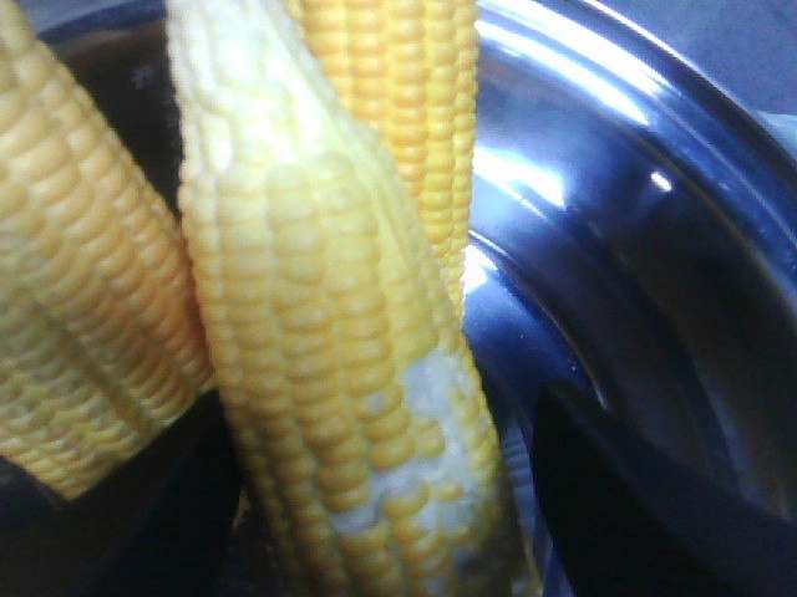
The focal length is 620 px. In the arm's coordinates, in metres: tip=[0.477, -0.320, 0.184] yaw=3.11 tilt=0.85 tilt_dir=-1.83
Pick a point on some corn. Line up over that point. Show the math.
Corn: pixel (355, 407)
Where the gripper would land: (385, 428)
Error right in the picture ~ -0.013 m
Error up in the picture ~ -0.003 m
Picture right, in the arm's axes = (cos(yaw), sin(yaw)) = (cos(3.11), sin(3.11)) = (-1.000, 0.032)
Picture up, in the arm's axes = (-sin(yaw), cos(yaw)) = (-0.032, -1.000)
Move = error right * picture right + error up * picture up = -0.013 * (-1.000, 0.032) + (-0.003) * (-0.032, -1.000) = (0.013, 0.003) m
Target = tip + move = (0.477, -0.320) + (0.013, 0.003) = (0.490, -0.317) m
Length of the move = sqrt(0.013**2 + 0.003**2) = 0.013 m
Lined up before the move (within 0.02 m)? 0.013 < 0.02, so yes
